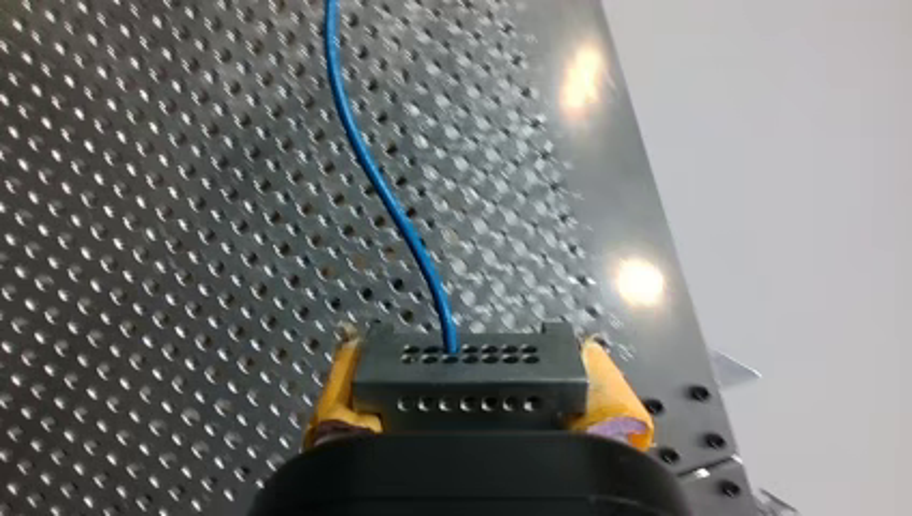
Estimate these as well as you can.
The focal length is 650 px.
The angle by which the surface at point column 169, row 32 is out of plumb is 90 deg.
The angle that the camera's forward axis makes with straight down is 4 deg.
